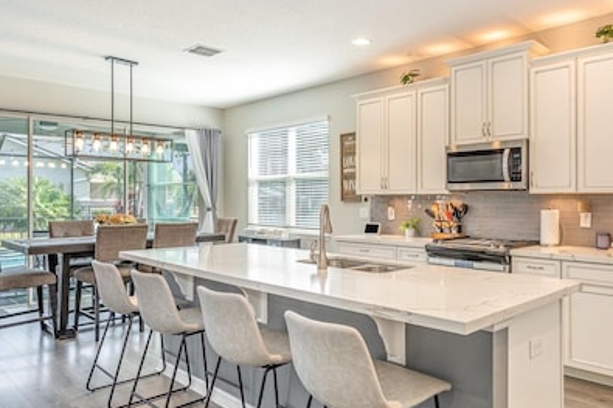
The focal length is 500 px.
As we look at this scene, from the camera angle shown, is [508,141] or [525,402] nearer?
[525,402]

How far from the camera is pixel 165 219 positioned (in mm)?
7425

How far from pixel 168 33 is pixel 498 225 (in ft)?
11.0

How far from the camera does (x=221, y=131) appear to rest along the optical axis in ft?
25.8

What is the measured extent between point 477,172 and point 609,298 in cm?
144

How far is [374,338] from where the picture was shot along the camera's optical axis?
7.42ft

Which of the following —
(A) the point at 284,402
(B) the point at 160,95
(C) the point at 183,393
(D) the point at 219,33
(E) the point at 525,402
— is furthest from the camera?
(B) the point at 160,95

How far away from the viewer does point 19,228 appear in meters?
6.11

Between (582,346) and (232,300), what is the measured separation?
2.60 m

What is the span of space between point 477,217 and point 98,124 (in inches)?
191

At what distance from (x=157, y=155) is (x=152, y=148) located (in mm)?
1737

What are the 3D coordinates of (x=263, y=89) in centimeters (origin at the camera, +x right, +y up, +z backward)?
(-54, 149, -648)

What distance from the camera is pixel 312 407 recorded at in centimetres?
255

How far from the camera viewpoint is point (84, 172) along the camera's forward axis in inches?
259

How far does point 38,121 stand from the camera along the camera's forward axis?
243 inches

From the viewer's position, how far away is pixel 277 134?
22.8ft

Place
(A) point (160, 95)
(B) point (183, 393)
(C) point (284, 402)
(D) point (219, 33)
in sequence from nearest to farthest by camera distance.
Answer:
1. (C) point (284, 402)
2. (B) point (183, 393)
3. (D) point (219, 33)
4. (A) point (160, 95)

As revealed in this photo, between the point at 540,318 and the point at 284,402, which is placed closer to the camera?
the point at 540,318

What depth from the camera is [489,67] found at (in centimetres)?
403

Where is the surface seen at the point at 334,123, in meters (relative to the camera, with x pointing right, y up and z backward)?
(0.35, 0.98, -6.02)

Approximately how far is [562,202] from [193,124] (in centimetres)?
540

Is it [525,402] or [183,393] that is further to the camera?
[183,393]

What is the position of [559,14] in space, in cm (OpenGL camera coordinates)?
(198, 149, -371)
